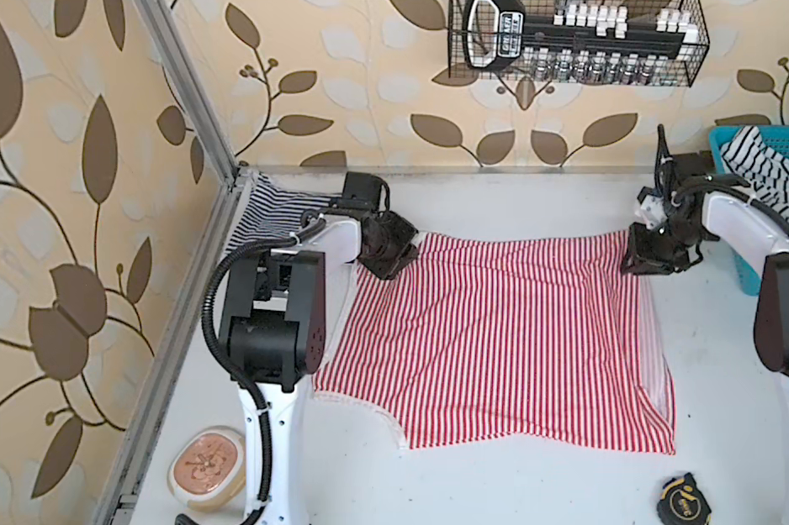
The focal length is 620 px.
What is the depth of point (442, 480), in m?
0.862
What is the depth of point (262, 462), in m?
0.628
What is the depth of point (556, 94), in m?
1.123
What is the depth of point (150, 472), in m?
0.869
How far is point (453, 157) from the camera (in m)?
1.240
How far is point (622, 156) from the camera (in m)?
1.223
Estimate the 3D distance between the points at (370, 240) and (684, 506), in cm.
54.5
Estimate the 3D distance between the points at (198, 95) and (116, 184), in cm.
26.6
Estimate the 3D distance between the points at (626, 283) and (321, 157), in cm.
64.3
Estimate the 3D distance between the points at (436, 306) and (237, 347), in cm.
44.0
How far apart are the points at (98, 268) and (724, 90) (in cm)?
105.5
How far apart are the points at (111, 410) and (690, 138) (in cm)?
107.8
